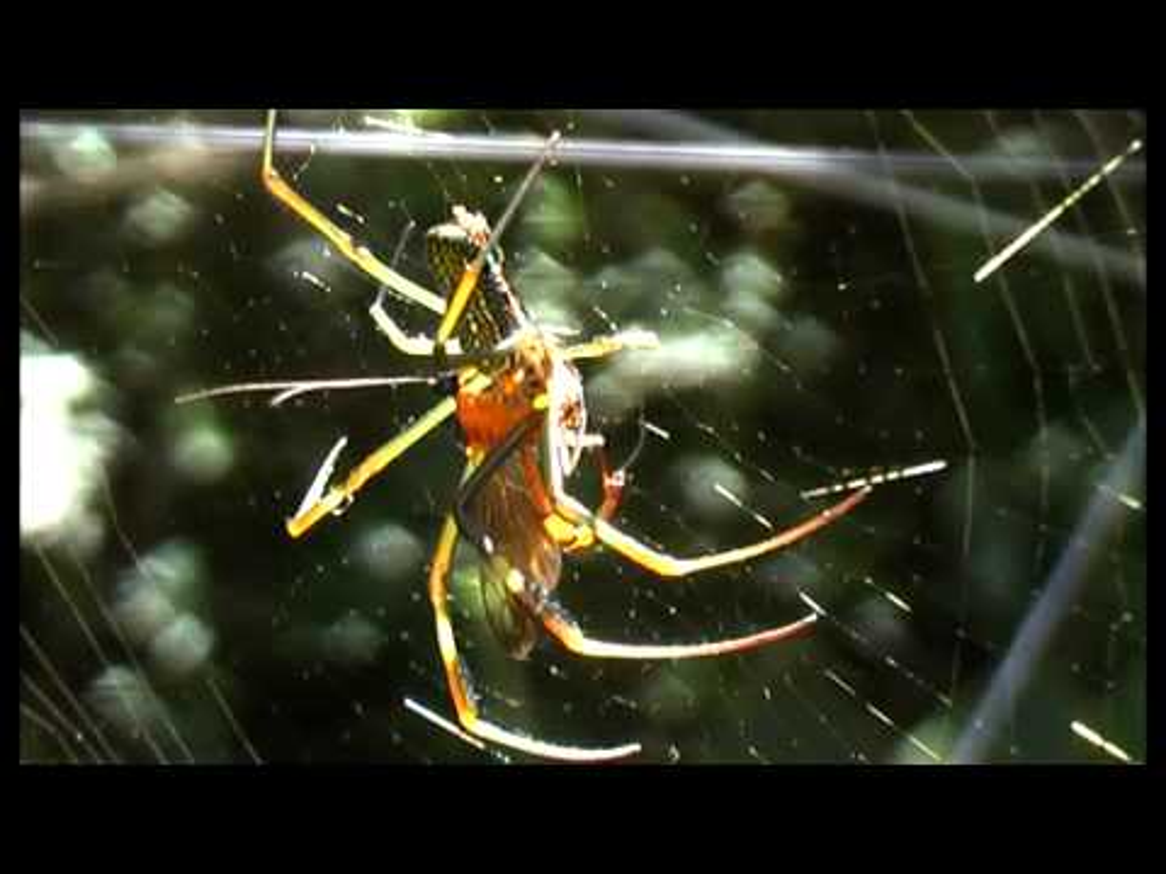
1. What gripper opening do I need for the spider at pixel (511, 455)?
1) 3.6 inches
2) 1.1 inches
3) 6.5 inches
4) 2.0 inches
4
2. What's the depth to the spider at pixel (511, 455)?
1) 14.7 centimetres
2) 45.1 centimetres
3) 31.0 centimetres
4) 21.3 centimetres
3
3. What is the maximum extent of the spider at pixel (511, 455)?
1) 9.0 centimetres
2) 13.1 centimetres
1
